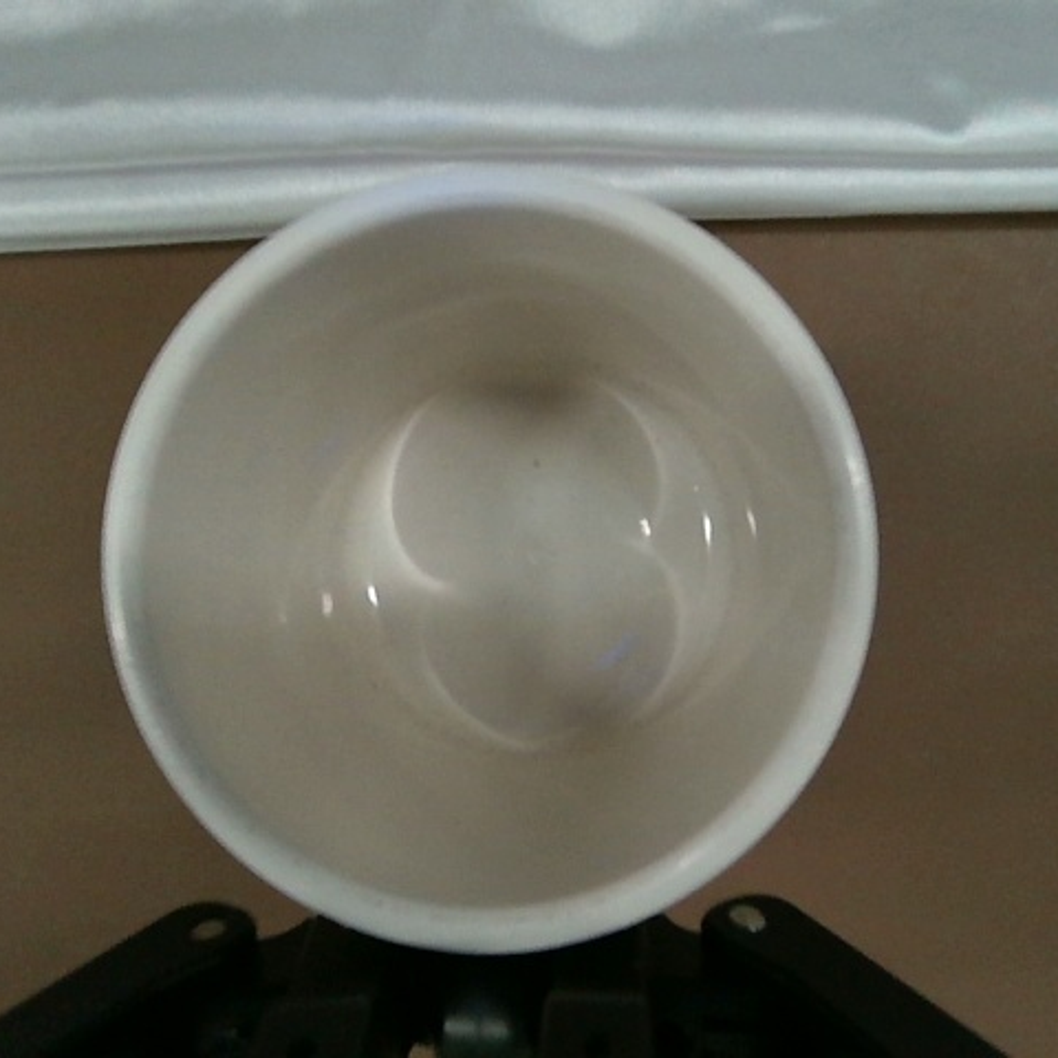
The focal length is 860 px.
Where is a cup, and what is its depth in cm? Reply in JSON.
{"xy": [490, 505], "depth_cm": 18.5}
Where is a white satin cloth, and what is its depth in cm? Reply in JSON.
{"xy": [9, 122], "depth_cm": 23.8}
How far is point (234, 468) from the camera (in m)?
0.130
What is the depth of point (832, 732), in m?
0.103
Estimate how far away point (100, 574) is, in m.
0.260
